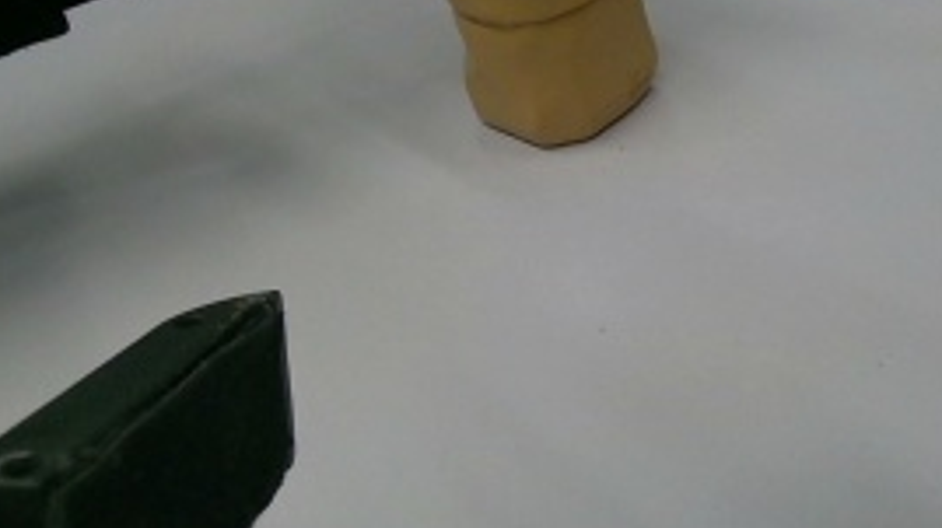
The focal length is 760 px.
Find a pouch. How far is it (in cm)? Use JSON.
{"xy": [551, 33], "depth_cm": 29.0}
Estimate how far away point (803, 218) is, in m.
0.27
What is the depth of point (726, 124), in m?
0.32
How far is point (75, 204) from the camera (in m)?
0.35
